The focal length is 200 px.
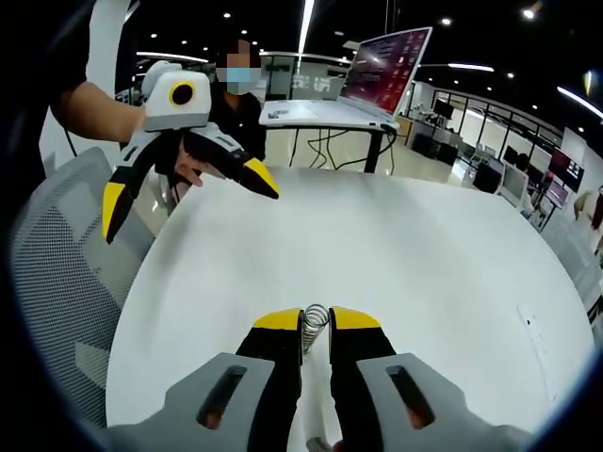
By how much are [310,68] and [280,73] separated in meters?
0.832

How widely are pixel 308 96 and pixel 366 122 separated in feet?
17.780

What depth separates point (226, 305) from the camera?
181mm

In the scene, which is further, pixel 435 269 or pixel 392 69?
pixel 392 69

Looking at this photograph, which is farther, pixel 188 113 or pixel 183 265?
pixel 183 265

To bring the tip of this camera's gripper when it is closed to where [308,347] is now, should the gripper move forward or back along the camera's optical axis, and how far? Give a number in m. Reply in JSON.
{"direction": "forward", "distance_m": 0.023}

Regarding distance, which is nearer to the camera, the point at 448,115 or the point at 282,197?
the point at 282,197

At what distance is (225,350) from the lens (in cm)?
14.3

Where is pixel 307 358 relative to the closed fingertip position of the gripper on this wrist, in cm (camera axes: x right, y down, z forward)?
(-0.6, 5.9, 2.4)

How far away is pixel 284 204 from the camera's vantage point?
34.1cm

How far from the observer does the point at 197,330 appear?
15.2cm

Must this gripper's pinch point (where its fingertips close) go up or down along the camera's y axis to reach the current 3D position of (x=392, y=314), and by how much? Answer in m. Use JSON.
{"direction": "down", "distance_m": 0.040}

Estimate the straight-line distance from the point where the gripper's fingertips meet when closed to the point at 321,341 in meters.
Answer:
0.063

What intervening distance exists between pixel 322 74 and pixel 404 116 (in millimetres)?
2419

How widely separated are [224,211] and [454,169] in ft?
17.321

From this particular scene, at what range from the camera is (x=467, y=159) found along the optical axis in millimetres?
3961

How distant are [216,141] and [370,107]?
35.0 centimetres

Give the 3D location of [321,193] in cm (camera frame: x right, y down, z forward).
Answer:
(2.3, -5.7, 38.5)

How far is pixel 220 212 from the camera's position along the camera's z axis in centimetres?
30.5

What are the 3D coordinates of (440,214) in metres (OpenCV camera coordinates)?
(0.293, -0.020, 0.381)

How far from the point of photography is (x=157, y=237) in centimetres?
23.9

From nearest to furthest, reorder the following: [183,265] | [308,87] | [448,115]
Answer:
[183,265]
[448,115]
[308,87]

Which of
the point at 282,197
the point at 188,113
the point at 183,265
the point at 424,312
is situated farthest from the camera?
the point at 282,197

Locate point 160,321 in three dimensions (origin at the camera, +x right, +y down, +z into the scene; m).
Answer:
(-0.155, 0.103, 0.146)

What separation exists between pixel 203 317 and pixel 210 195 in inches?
9.66

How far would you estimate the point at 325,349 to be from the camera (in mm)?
157

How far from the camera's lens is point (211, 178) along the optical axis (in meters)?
0.400
